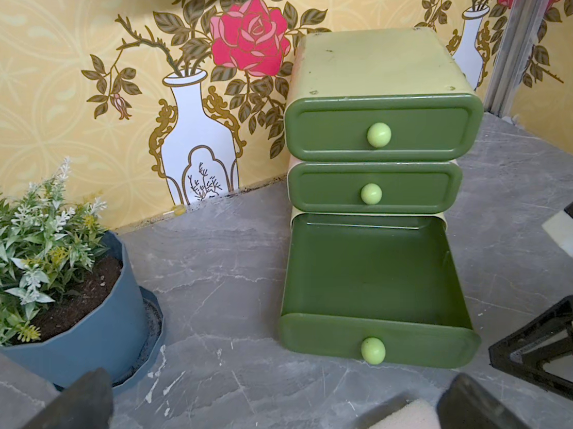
How far is the surface at (249, 15) located from the surface at (441, 24)?
[a] 30.9 inches
[b] 14.7 inches
[b] 14.7 inches
I need to know if the surface at (249, 15) is closer than 14 inches to the camera.
[a] No
[b] Yes
[a] No
Find the depth of the surface at (115, 206).
[a] 22.2 inches
[b] 10.1 inches
[a] 22.2 inches
Let me know the depth of the surface at (31, 163).
[a] 18.6 inches
[b] 110.8 inches
[c] 33.7 inches
[d] 61.1 inches
[a] 18.6 inches
Which has more distance from the camera: the surface at (96, 159) or the surface at (441, 149)?
[a] the surface at (441, 149)
[b] the surface at (96, 159)
[b] the surface at (96, 159)
Is the surface at (310, 168) further back in the scene than the surface at (441, 24)?
[a] No
[b] Yes
[a] No
How distant is the surface at (441, 149) from the surface at (310, 168)?
[a] 3.1 inches
[b] 5.5 inches
[c] 9.5 inches
[b] 5.5 inches
